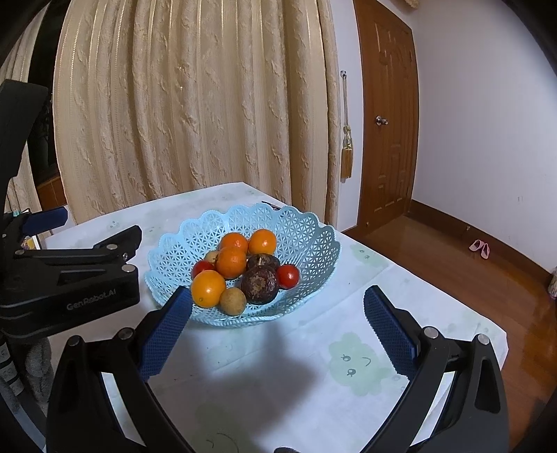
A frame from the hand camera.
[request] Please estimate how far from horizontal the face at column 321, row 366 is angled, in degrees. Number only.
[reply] 0
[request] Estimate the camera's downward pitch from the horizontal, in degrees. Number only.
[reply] 28
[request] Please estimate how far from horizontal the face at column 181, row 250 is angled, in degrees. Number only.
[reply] 53
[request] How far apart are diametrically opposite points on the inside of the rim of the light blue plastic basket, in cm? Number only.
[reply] 20.4
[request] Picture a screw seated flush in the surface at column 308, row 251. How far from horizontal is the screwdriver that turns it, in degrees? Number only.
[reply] 43
